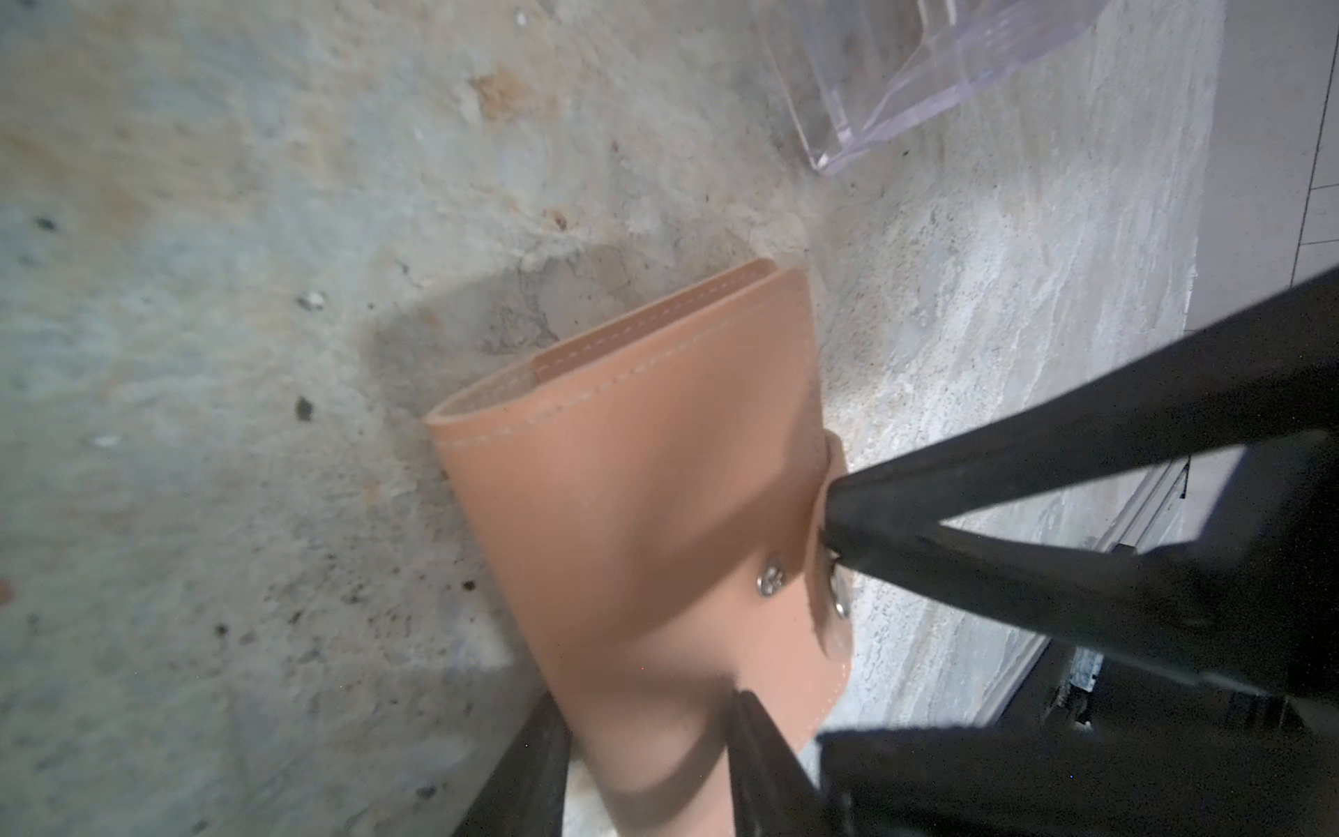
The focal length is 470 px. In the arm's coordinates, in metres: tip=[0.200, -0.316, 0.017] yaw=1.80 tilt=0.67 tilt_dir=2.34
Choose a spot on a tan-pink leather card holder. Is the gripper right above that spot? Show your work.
Tan-pink leather card holder: at (657, 542)
Going straight down, the gripper lands at: (641, 715)
Offset right in the image ≈ -0.003 m
Offset up in the image ≈ 0.037 m
Image right, in the arm's axes = (cos(yaw), sin(yaw)) = (cos(1.80), sin(1.80)) = (-0.227, 0.974)
Image up, in the arm's axes = (-sin(yaw), cos(yaw)) = (-0.974, -0.227)
Move = offset right × image right + offset up × image up = -0.003 × (-0.227, 0.974) + 0.037 × (-0.974, -0.227) = (-0.035, -0.011) m
New position = tip + move = (0.200, -0.316) + (-0.035, -0.011) = (0.165, -0.327) m
Length of the move = √((-0.035)² + (-0.011)²) = 0.037 m
Lined up (within 0.02 m)? 0.037 ≥ 0.02, so no
